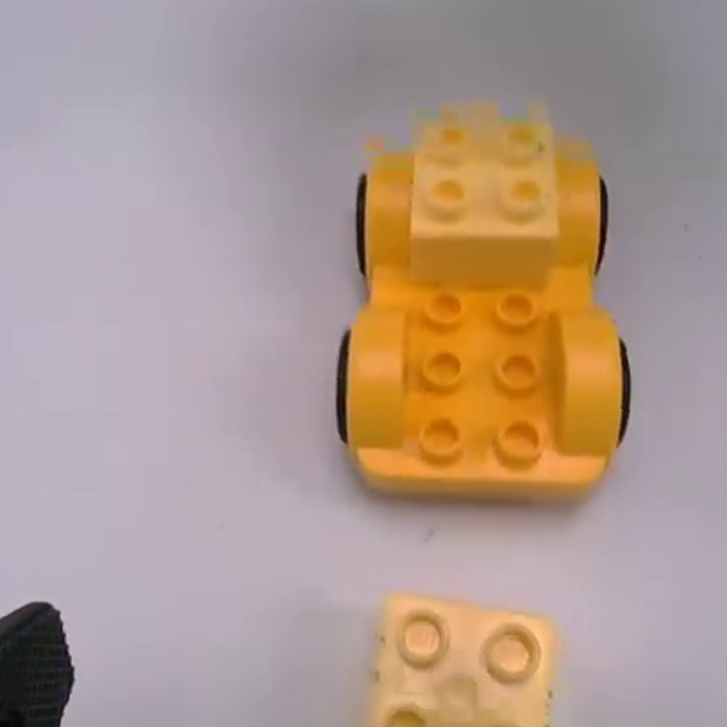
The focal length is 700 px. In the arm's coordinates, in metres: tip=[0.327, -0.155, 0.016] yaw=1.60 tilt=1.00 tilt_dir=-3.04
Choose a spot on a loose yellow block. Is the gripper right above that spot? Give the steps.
Loose yellow block: at (456, 704)
Going straight down, the gripper lands at: (423, 676)
Gap right in the image ≈ 0.005 m
Gap up in the image ≈ -0.005 m
Image right, in the arm's axes = (cos(yaw), sin(yaw)) = (cos(1.60), sin(1.60)) = (-0.029, 1.000)
Image up, in the arm's axes = (-sin(yaw), cos(yaw)) = (-1.000, -0.029)
Move = gap right · image right + gap up · image up = 0.005 · (-0.029, 1.000) + (-0.005) · (-1.000, -0.029) = (0.005, 0.005) m
Target = tip + move = (0.327, -0.155) + (0.005, 0.005) = (0.332, -0.150) m
Distance to move = √(0.005² + 0.005²) = 0.007 m
Lined up (within 0.02 m)? 0.007 < 0.02, so yes
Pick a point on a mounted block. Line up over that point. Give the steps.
Mounted block: at (483, 227)
Going straight down, the gripper lands at: (423, 676)
Gap right in the image ≈ 0.016 m
Gap up in the image ≈ 0.086 m
Image right, in the arm's axes = (cos(yaw), sin(yaw)) = (cos(1.60), sin(1.60)) = (-0.029, 1.000)
Image up, in the arm's axes = (-sin(yaw), cos(yaw)) = (-1.000, -0.029)
Move = gap right · image right + gap up · image up = 0.016 · (-0.029, 1.000) + 0.086 · (-1.000, -0.029) = (-0.086, 0.014) m
Target = tip + move = (0.327, -0.155) + (-0.086, 0.014) = (0.241, -0.141) m
Distance to move = √((-0.086)² + 0.014²) = 0.087 m
Lined up to begin with (within 0.02 m)? 0.087 ≥ 0.02, so no
